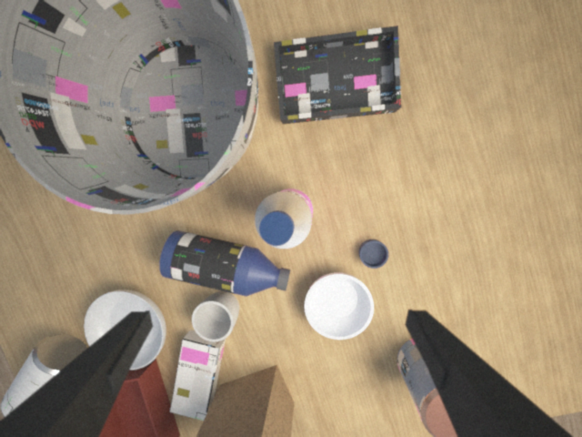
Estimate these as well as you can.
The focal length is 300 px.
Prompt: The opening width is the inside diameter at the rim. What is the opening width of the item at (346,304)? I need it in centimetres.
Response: around 8.6cm

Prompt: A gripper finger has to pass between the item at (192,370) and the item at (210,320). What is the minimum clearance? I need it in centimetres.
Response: around 2.1cm

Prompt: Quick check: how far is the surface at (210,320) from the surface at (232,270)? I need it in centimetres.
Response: around 12.2cm

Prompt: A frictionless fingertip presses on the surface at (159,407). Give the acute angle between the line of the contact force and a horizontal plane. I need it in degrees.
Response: around 0 degrees

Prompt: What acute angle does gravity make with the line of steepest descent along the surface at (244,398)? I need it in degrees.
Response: around 0 degrees

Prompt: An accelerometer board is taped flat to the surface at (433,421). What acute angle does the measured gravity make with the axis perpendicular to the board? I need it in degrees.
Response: around 0 degrees

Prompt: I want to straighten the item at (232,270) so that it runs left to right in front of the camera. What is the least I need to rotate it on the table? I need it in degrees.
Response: around 12 degrees

